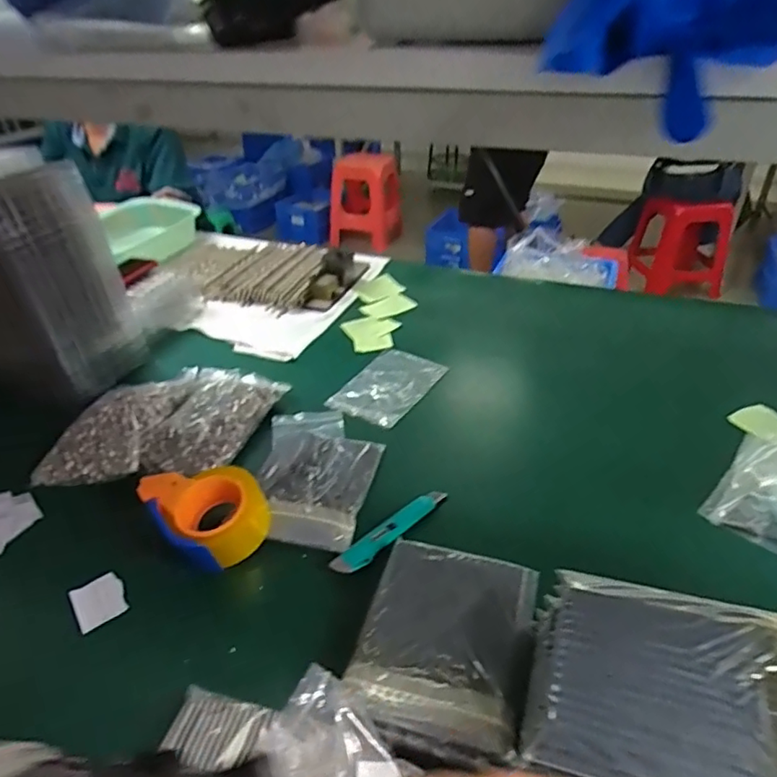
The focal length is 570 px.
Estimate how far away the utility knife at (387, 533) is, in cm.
64.7
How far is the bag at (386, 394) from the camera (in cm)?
89.2
